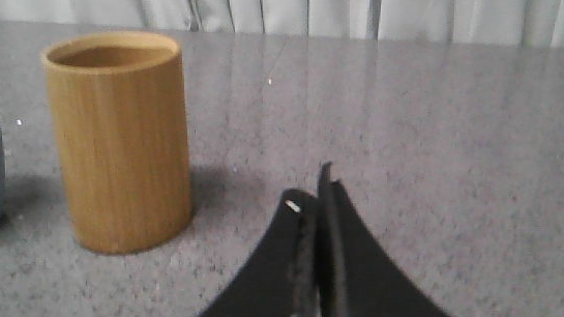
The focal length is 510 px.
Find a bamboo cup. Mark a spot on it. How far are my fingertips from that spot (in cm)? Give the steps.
Where the fingertips would meet: at (318, 226), depth ≈ 11.7 cm
Bamboo cup: at (114, 83), depth ≈ 28.7 cm
Ahead = object depth - fingertip depth = 28.7 - 11.7 = 17.0 cm
Right of the fingertips ≈ -11.0 cm
Down from the fingertips ≈ -3.4 cm
Total distance = √(ahead² + right² + down²) = √(17.0² + (-11.0)² + (-3.4)²) = 20.5 cm
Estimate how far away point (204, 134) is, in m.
0.490
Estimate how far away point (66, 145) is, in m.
0.307
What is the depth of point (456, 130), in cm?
50.6
